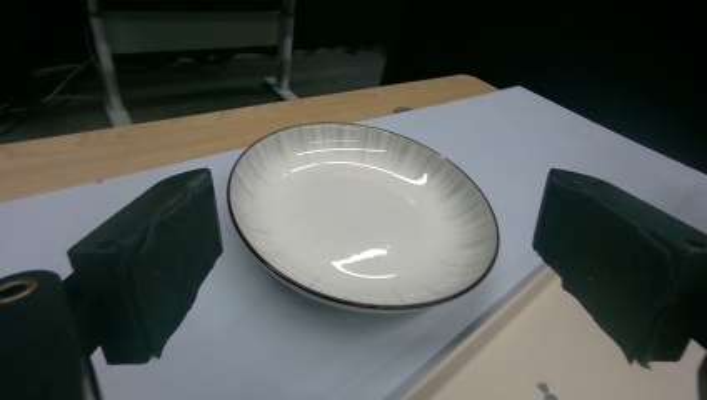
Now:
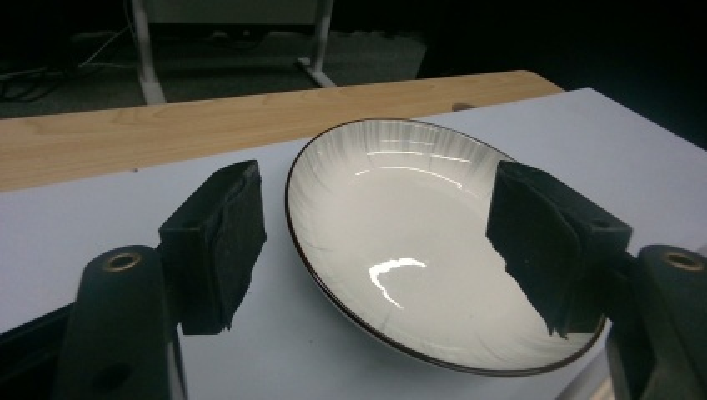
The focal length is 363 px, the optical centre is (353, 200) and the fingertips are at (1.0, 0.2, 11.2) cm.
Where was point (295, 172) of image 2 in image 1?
[237, 171]
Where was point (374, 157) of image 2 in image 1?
[311, 155]
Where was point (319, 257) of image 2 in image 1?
[258, 237]
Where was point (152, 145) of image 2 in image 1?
[115, 161]
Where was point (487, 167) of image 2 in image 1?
[411, 157]
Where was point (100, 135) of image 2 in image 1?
[67, 155]
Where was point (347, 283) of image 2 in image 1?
[283, 255]
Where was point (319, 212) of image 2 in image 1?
[260, 202]
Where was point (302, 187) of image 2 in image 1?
[244, 183]
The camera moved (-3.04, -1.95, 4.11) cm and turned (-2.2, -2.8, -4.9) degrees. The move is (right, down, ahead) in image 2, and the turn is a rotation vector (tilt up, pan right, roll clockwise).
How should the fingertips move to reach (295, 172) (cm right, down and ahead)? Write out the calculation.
Same point in image 1: (237, 171)
Lens distortion: small
Without the rotation = (237, 171) rotated by (2.2, 2.8, 4.9) degrees = (259, 148)
Shift in x = 259 − 295 = -36 px
Pixels from centre = 259 − 353 = -94 px
Depth = (focal length × move right − pixels from centre × move ahead) / shift = (363 × (-3.04) − (-94) × 4.11) / (-36) = (-1103.52 − (-386.34)) / (-36) = -717.18 / (-36) = 19.9 cm
Right of the camera = (x − centre x) × depth / focal length = (295 − 353) × 19.9 / 363 = -3.2 cm
Down from the camera = (y − centre y) × depth / focal length = (172 − 200) × 19.9 / 363 = -1.5 cm
From the fingertips = (right, down, depth) − fingertips = (-3.2, -1.5, 19.9) − (1.0, 0.2, 11.2) = (-4.2, -1.7, 8.7) cm
Between the fingers? no
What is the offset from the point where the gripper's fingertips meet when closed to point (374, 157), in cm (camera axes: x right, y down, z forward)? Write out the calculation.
Same point in image 1: (311, 155)
Lens distortion: small
Without the rotation = (311, 155) rotated by (2.2, 2.8, 4.9) degrees = (333, 138)
Shift in x = 333 − 374 = -41 px
Pixels from centre = 333 − 353 = -20 px
Depth = (focal length × move right − pixels from centre × move ahead) / shift = (363 × (-3.04) − (-20) × 4.11) / (-41) = (-1103.52 − (-82.2)) / (-41) = -1021.32 / (-41) = 24.9 cm
Right of the camera = (x − centre x) × depth / focal length = (374 − 353) × 24.9 / 363 = 1.4 cm
Down from the camera = (y − centre y) × depth / focal length = (157 − 200) × 24.9 / 363 = -2.9 cm
From the fingertips = (right, down, depth) − fingertips = (1.4, -2.9, 24.9) − (1.0, 0.2, 11.2) = (0.4, -3.1, 13.7) cm
Between the fingers? no
